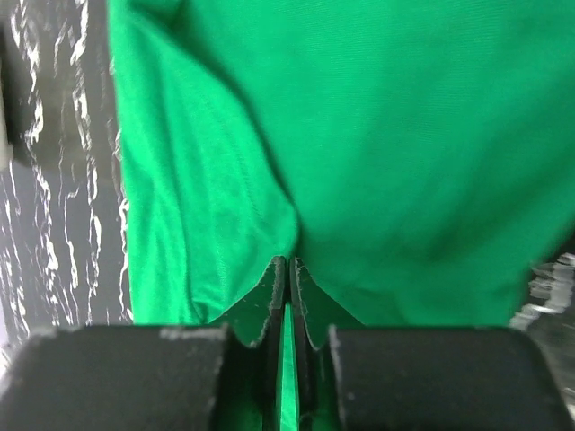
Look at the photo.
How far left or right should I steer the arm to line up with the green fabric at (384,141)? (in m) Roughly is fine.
Around 0.04m to the right.
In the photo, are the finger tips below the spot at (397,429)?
No.
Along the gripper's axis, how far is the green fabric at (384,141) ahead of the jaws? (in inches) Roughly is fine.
Something like 1in.
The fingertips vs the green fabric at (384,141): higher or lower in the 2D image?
In the 2D image, the fingertips appear lower than the green fabric at (384,141).
